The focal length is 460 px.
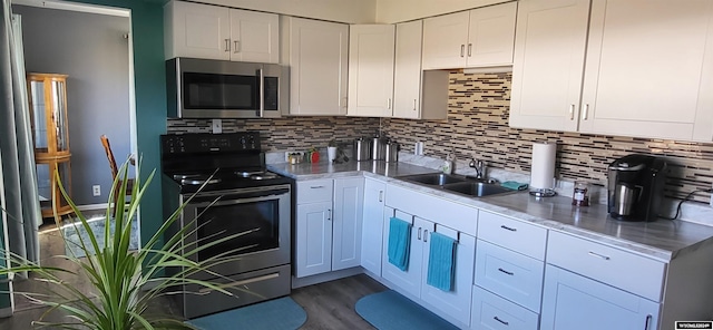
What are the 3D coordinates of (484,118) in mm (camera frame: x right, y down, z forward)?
(922, -334, 3303)

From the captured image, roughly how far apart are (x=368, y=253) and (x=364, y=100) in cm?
123

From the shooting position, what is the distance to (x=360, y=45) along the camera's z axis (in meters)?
3.71

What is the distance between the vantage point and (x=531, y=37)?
2.63 metres

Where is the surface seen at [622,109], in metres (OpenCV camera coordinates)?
(1.31, -0.27, 2.26)

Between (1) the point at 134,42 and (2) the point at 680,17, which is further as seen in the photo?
(1) the point at 134,42

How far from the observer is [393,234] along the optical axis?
10.6 ft

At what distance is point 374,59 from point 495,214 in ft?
5.65

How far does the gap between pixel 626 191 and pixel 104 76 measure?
5525mm

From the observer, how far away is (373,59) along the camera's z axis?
145 inches

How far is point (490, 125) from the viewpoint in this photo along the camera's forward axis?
10.7 ft

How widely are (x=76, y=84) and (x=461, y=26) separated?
4.55m

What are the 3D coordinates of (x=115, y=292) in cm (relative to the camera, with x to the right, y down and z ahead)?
(-55, 29, 104)

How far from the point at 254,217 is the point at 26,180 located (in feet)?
5.38

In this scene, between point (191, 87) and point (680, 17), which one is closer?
point (680, 17)

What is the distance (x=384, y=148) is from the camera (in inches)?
161

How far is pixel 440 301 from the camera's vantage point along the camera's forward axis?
2.92 m

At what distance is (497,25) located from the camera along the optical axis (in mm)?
2818

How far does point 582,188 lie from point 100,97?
5.29 m

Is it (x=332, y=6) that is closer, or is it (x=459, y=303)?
(x=459, y=303)

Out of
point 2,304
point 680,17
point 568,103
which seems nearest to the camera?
point 680,17

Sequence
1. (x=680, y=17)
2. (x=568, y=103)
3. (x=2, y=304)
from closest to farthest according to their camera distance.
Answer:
(x=680, y=17) → (x=568, y=103) → (x=2, y=304)

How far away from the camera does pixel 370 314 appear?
309 cm
